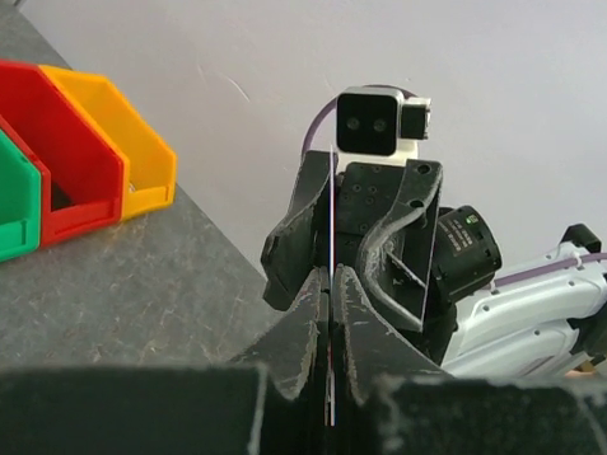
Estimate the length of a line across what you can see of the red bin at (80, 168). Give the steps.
True size ≈ 18.3 cm
Edges: (1, 59), (95, 228)
Size in the image = √((95 − 1)² + (228 − 59)²) = 193 px
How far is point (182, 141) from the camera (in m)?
0.800
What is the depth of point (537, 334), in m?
0.490
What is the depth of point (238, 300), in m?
0.683
